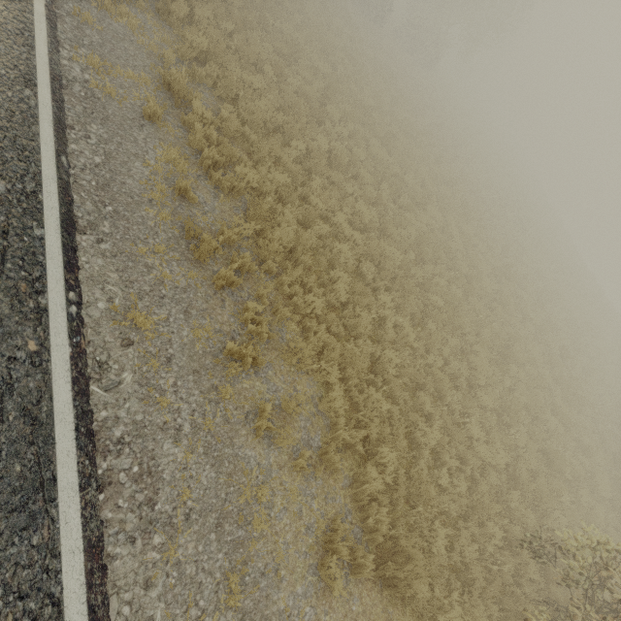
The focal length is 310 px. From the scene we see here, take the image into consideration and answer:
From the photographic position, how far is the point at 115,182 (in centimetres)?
533

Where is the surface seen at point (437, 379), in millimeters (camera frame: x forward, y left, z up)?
(7785, -3175, -1739)

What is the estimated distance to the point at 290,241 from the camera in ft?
23.2

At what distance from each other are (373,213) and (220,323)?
6.93m

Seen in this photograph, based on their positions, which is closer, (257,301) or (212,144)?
(257,301)

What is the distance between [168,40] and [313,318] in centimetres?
821

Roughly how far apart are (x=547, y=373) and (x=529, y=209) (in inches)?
966

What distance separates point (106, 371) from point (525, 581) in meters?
8.91

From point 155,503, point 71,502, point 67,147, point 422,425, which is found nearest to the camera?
point 71,502

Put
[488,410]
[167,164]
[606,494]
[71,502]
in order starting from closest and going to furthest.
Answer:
[71,502]
[167,164]
[488,410]
[606,494]

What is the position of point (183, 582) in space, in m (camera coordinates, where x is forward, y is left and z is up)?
(3.45, 1.41, -3.03)

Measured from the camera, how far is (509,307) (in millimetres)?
13281

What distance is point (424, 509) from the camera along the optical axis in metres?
5.77

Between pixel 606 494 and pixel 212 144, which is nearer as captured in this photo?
pixel 212 144

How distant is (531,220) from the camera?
89.7 feet

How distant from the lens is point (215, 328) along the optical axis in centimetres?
514

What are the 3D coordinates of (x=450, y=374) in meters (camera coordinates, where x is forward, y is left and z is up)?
(8.85, -4.00, -1.81)

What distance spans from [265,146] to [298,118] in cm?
352

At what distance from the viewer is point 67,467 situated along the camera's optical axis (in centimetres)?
322

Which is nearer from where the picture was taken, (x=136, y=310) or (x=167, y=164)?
(x=136, y=310)

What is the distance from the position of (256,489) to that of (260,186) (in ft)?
20.4

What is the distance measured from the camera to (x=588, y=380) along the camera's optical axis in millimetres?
15258

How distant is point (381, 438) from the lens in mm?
5859
